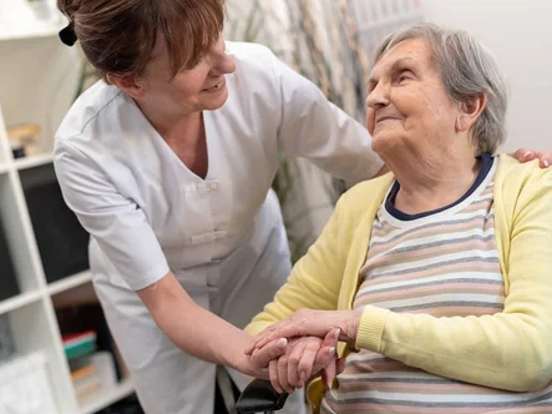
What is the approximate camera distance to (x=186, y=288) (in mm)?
2177

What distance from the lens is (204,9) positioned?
1.67 m

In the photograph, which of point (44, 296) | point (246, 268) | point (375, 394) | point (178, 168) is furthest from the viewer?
point (44, 296)

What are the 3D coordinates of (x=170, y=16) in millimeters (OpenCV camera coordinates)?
(-197, -353, 1646)

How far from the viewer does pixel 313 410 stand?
1801 millimetres

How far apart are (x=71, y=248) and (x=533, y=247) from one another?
197 centimetres

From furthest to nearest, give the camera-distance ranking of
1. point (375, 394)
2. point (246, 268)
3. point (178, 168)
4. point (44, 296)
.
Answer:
point (44, 296) > point (246, 268) > point (178, 168) > point (375, 394)

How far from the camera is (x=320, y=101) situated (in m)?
2.02

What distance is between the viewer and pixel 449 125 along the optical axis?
167cm

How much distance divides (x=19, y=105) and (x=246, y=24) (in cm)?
91

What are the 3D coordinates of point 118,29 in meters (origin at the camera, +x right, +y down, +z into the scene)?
(-0.29, -0.33, 1.66)

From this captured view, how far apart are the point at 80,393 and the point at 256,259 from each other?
3.88 feet

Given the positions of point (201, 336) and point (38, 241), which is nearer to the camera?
point (201, 336)

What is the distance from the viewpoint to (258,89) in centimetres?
196

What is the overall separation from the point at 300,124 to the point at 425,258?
533 mm

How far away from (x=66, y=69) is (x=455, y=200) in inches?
82.8

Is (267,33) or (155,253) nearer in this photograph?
(155,253)

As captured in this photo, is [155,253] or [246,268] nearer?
[155,253]

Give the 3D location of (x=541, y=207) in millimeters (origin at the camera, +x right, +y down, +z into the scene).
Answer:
(467, 1, 1558)

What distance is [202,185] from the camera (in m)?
1.97

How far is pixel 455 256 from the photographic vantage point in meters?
1.61

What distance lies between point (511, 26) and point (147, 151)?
135 centimetres

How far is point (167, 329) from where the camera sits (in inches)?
74.0
